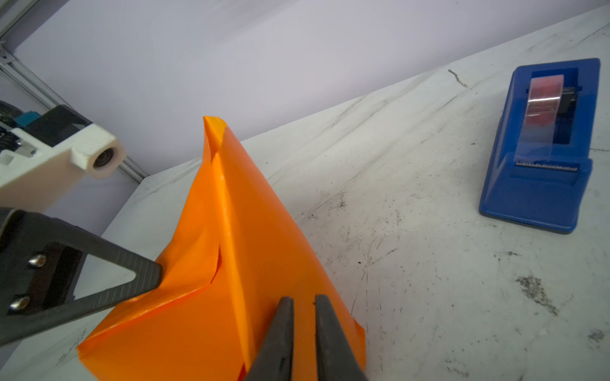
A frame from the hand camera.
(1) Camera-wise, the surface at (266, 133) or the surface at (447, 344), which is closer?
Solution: The surface at (447, 344) is nearer.
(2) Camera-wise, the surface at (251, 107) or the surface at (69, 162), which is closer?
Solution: The surface at (69, 162) is nearer.
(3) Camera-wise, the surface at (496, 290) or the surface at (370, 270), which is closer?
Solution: The surface at (496, 290) is nearer.
